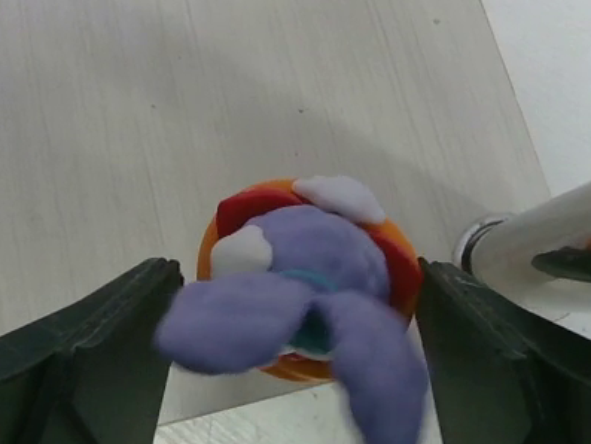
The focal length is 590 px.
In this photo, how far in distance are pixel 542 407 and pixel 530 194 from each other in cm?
11.9

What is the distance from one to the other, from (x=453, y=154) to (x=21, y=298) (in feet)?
0.473

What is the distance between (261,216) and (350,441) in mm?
141

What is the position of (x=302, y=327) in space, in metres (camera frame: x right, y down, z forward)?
(0.001, 0.019, 0.111)

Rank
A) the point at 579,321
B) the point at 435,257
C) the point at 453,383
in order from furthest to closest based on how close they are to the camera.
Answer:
the point at 579,321 > the point at 435,257 > the point at 453,383

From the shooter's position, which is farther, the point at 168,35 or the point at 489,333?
the point at 168,35

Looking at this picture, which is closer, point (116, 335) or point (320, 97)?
point (116, 335)

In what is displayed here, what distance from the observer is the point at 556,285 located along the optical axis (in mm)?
124

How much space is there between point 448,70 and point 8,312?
0.527ft

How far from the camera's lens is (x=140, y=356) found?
11.8 cm

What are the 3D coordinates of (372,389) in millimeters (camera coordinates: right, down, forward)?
(12, 26, 95)

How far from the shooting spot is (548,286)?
0.128m

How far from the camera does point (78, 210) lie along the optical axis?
19.0cm

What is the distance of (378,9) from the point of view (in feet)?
0.627

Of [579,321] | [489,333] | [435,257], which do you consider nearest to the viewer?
[489,333]

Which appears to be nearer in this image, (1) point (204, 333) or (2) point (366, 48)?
(1) point (204, 333)

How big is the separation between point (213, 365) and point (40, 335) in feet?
0.091

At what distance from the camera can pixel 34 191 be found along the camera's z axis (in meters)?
0.192

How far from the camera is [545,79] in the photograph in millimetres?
250

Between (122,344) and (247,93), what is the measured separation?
108mm

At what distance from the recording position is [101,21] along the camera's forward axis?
0.650 feet

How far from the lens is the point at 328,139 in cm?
18.8

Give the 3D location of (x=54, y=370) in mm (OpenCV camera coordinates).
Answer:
(-32, 19, 79)
